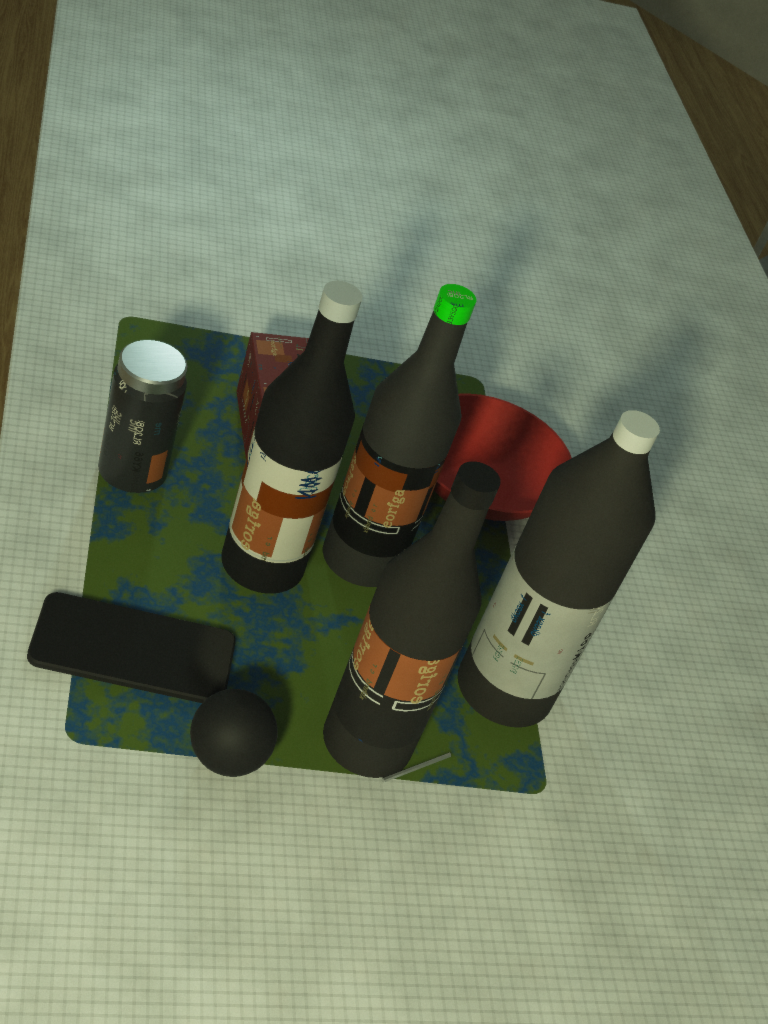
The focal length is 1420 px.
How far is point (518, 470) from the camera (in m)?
1.439
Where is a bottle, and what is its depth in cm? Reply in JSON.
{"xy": [412, 635], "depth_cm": 101.5}
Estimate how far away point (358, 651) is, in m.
1.069
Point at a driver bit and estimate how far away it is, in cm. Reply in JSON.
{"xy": [416, 767], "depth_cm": 114.6}
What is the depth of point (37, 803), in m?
1.038
